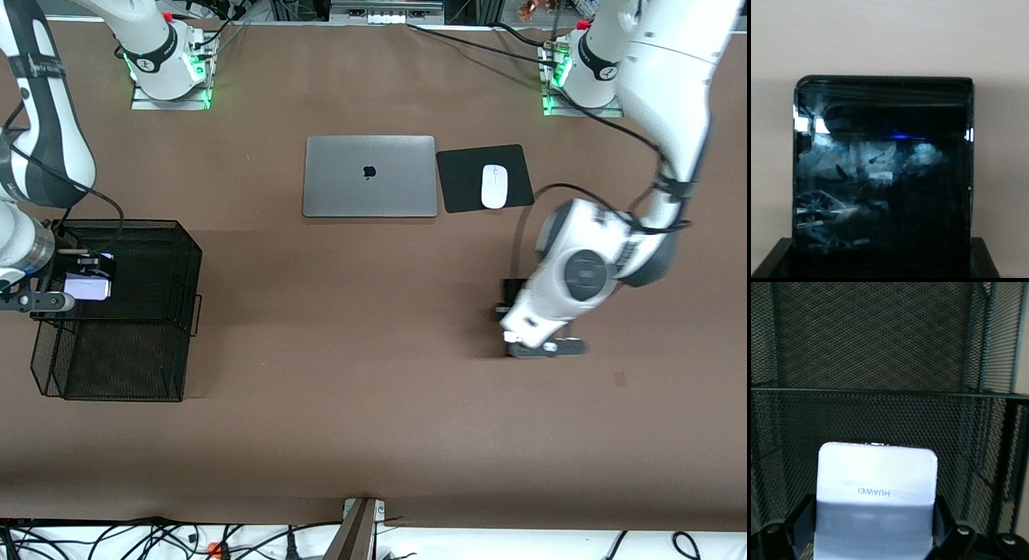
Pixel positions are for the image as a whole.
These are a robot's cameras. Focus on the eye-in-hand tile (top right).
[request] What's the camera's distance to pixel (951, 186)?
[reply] 13.1 centimeters
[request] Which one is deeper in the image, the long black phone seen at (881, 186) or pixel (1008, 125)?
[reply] Pixel (1008, 125)
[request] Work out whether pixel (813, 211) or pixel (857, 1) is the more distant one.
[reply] Pixel (857, 1)
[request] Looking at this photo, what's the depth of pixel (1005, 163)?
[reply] 19.7 centimeters
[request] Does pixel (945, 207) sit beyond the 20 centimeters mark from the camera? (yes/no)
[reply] No
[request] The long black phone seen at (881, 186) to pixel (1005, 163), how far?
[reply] 9.4 centimeters
